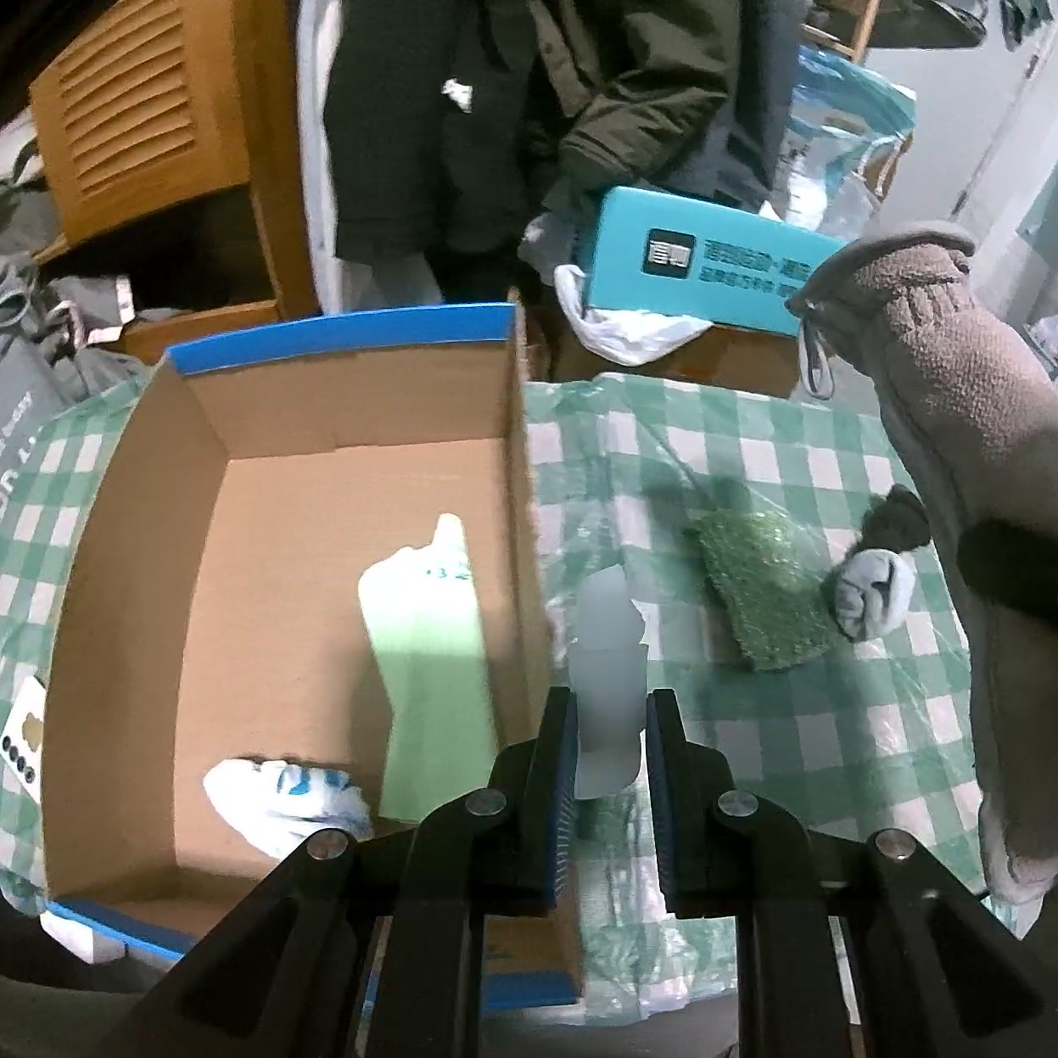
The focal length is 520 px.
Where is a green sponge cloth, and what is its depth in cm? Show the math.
Position in the image: (762, 573)
Endpoints: (739, 512), (804, 661)
Size in the image = √((804 - 739)² + (661 - 512)²) = 163 px
Real size ≈ 10.6 cm
Distance from the camera = focal length · real size / size in the image = 520 · 10.6 / 163 = 33.8 cm
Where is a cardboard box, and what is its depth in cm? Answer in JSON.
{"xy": [277, 461], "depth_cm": 30.8}
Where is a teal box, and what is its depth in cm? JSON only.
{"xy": [668, 254], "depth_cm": 46.3}
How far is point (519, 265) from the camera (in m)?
0.790
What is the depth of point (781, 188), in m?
0.456
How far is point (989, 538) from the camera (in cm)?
10.8
